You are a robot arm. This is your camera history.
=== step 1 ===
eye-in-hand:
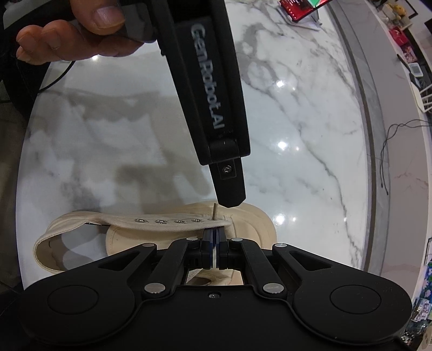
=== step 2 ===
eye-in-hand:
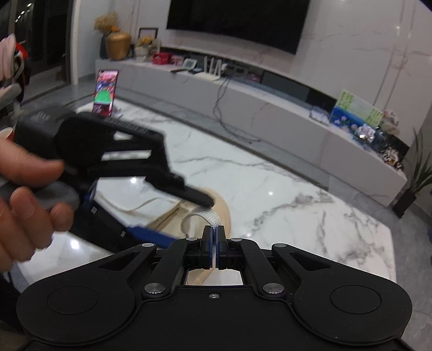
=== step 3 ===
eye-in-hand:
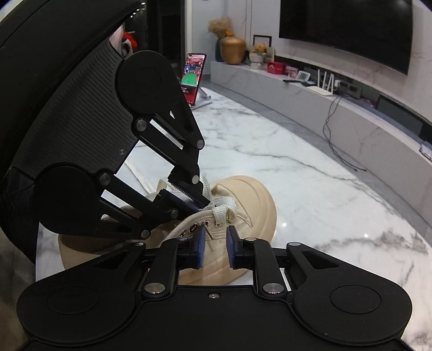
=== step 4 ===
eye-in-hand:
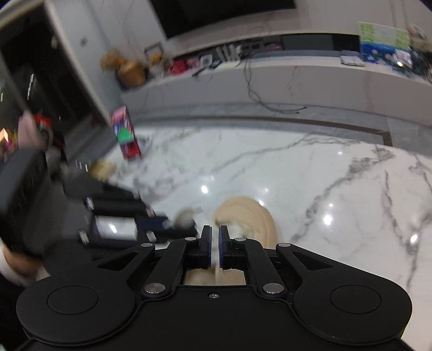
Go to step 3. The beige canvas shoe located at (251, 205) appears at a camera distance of 21.0 centimeters.
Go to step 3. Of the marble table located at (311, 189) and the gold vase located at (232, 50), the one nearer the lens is the marble table.
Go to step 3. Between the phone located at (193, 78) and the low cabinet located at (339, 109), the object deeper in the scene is the low cabinet.
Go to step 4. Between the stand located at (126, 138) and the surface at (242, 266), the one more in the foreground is the surface at (242, 266).
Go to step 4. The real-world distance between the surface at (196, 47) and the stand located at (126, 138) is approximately 149.2 centimeters.
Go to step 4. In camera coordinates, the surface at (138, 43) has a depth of 177.9 centimeters.
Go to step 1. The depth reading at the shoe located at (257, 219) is 18.7 centimeters.
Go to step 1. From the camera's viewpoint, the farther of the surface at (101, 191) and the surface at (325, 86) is the surface at (325, 86).
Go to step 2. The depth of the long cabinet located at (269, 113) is 133.8 centimeters.
